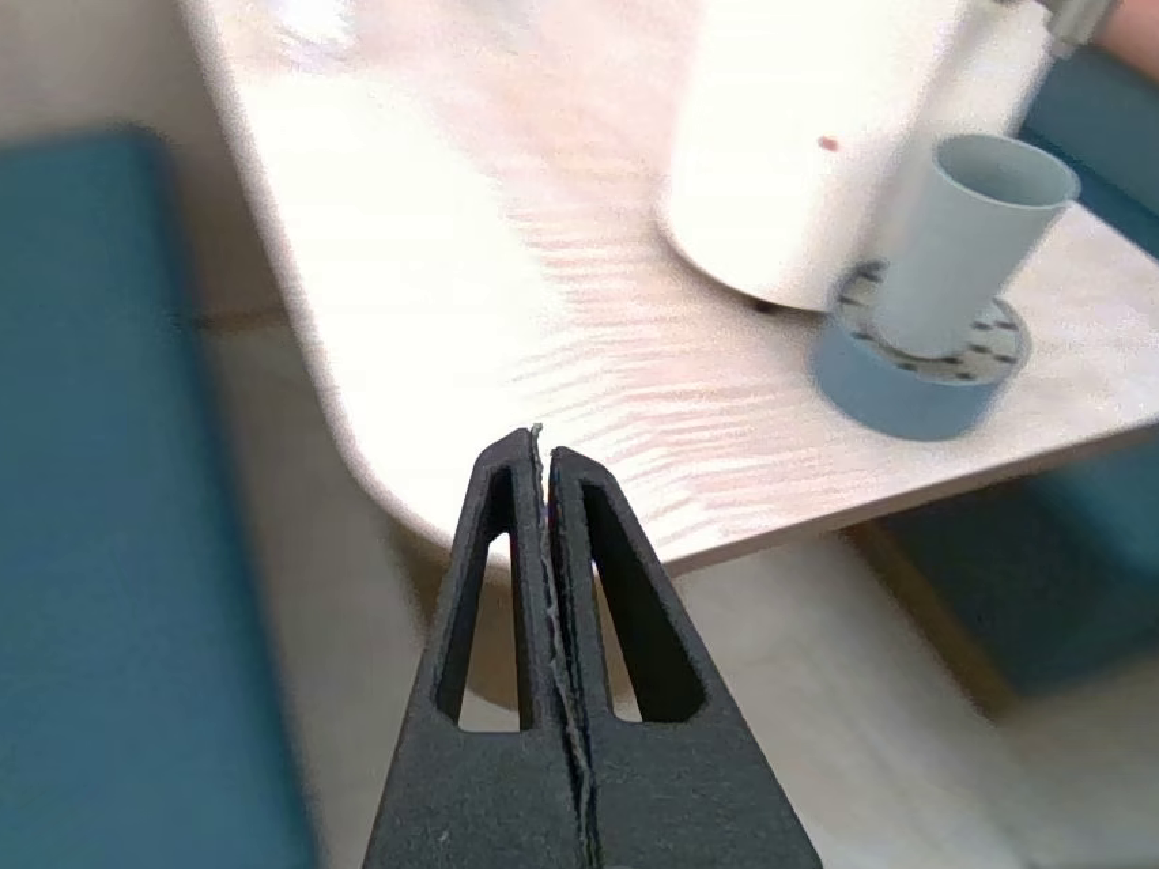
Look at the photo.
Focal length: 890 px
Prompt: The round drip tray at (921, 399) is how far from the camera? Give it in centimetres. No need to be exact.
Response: 52 cm.

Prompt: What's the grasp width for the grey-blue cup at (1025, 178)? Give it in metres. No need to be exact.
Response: 0.06 m.

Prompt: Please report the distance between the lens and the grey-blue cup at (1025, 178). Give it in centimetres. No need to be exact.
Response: 45 cm.

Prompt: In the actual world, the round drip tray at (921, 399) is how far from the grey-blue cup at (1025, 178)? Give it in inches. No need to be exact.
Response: 5 in.

